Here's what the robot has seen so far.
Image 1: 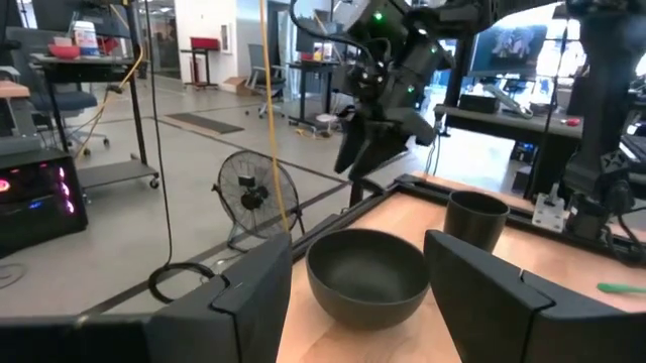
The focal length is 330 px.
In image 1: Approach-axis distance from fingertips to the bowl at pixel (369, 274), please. 28.1 cm
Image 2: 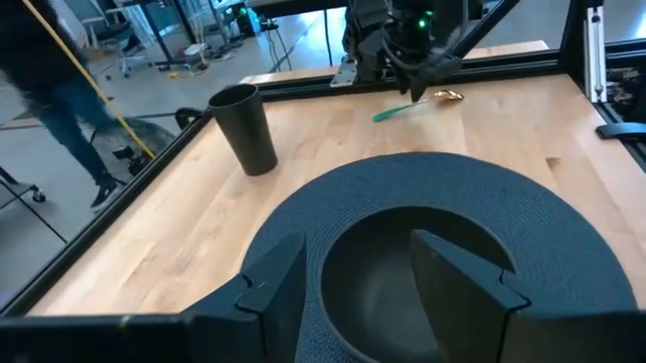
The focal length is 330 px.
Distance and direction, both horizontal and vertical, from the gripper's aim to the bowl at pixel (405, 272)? right: 6.6 cm, then down: 13.3 cm
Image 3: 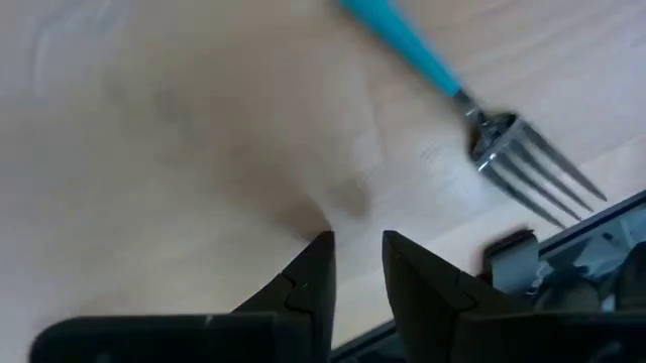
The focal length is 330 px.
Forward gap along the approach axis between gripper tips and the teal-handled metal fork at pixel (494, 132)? 1.5 cm
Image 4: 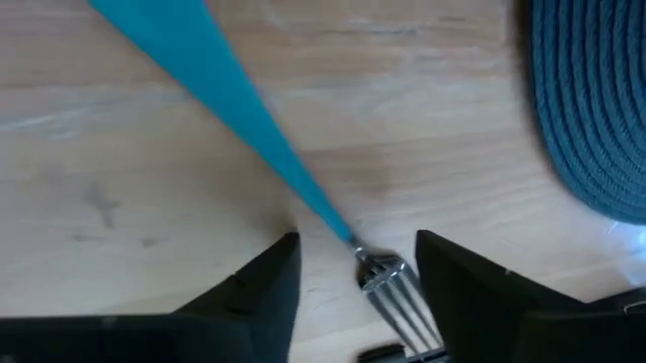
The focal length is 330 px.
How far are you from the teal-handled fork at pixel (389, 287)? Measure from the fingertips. 3.2 cm
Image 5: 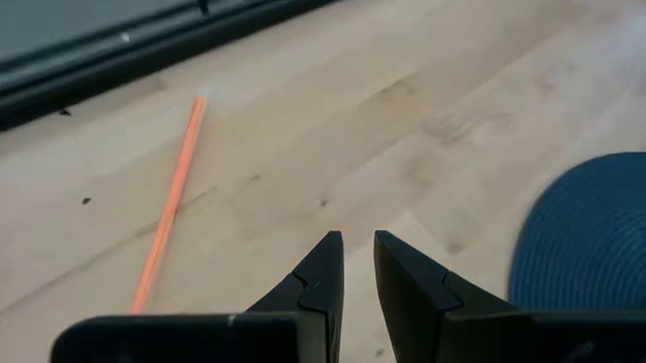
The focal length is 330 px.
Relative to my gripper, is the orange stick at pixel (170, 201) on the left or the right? left
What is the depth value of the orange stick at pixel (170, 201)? 21.9 cm
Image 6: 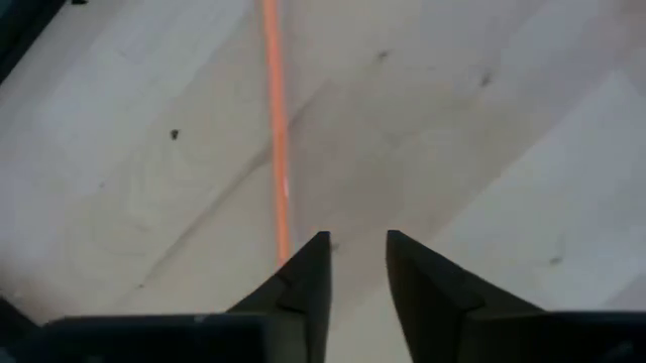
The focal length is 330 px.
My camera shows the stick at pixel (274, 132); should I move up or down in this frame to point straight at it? up
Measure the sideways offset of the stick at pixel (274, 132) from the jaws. left: 3.6 cm
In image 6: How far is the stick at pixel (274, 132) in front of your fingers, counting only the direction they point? 6.8 cm
